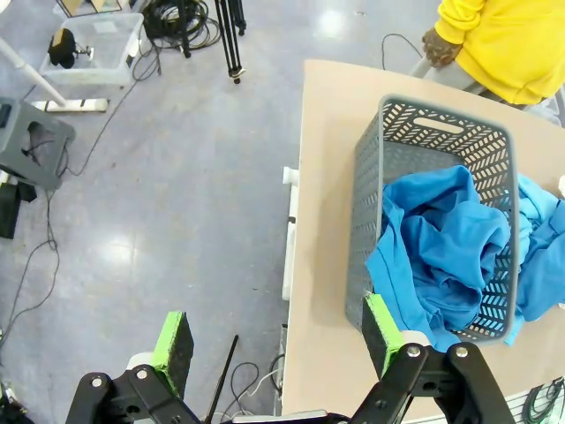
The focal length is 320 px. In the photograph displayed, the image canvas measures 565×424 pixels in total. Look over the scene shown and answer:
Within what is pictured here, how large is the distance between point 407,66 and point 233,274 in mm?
1367

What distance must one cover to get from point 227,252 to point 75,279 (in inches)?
29.25

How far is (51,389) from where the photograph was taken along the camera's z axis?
1.139 meters

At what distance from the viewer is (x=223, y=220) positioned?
1.321m

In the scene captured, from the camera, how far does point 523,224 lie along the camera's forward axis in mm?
425

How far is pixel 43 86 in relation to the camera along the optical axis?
107.1 cm

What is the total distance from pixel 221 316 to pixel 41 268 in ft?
3.068

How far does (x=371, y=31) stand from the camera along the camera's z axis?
150.5cm

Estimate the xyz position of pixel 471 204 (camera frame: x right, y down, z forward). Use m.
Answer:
(0.236, -0.012, 0.349)

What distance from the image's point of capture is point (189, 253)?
1.293 metres

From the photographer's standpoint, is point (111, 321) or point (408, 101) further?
point (111, 321)

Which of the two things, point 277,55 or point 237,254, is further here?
point 277,55

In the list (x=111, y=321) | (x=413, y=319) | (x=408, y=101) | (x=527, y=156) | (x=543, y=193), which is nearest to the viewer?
(x=413, y=319)

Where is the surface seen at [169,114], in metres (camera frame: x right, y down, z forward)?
(-0.524, -0.461, 1.365)

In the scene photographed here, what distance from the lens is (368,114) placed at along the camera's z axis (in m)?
0.485

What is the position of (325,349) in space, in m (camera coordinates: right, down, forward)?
(0.062, 0.196, 0.434)

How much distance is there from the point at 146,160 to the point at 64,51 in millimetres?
774

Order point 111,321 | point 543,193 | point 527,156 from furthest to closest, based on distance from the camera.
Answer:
point 111,321 > point 527,156 > point 543,193

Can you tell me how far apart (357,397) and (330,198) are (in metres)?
0.310

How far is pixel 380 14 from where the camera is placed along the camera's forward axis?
1.529 meters

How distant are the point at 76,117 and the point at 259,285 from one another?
124.0cm

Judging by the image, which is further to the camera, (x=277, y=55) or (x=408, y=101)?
(x=277, y=55)

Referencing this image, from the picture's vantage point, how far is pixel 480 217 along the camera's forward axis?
0.335 metres
